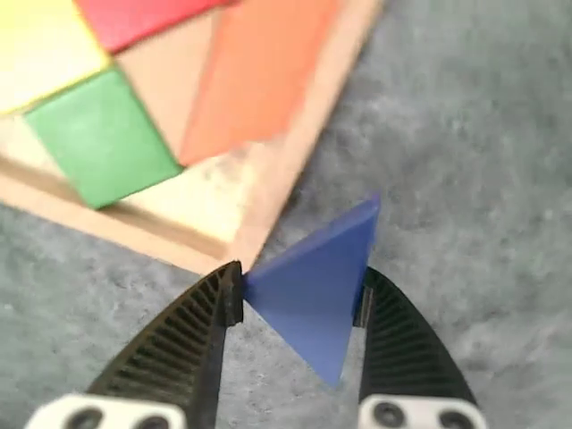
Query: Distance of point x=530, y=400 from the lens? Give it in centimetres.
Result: 19.0 cm
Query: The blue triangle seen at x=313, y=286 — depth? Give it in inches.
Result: 4.6 in
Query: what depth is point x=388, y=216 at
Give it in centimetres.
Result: 14.7 cm
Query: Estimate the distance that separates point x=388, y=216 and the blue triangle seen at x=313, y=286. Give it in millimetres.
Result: 47 mm
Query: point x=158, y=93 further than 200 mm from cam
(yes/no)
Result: no
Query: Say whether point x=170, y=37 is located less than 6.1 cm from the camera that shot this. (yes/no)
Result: no
